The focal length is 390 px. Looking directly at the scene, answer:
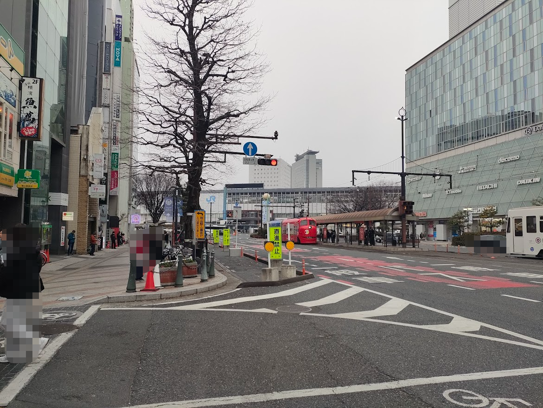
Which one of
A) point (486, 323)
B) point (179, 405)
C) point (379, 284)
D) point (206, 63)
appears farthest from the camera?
point (206, 63)

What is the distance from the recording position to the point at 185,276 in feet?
43.9

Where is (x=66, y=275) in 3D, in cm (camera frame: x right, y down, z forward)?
(-855, 296, 1636)

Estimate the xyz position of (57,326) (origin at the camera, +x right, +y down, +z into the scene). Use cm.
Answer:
(-377, 214, 689)

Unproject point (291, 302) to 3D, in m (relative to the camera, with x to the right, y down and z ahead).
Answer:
(0.49, 2.35, 9.38)

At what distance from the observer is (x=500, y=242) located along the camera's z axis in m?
26.5

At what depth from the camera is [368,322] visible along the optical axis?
23.6 ft

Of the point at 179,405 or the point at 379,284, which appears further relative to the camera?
the point at 379,284

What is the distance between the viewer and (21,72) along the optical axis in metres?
19.2

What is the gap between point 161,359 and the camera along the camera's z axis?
5098mm

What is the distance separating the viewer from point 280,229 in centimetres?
1383

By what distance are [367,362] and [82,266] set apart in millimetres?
19452

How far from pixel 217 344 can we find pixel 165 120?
42.8 feet

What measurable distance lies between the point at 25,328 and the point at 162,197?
4995 centimetres

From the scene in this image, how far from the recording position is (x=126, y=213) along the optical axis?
6744cm

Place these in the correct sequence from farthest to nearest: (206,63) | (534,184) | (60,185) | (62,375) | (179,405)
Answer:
(534,184) → (60,185) → (206,63) → (62,375) → (179,405)

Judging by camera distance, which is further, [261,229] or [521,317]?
[261,229]

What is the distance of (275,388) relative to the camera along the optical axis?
4.16 meters

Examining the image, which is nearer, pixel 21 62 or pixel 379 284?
pixel 379 284

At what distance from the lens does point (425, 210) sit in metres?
69.1

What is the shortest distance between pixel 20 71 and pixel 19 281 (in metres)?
18.4

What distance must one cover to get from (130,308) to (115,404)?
5079 millimetres

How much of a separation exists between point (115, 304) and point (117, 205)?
50.3 m
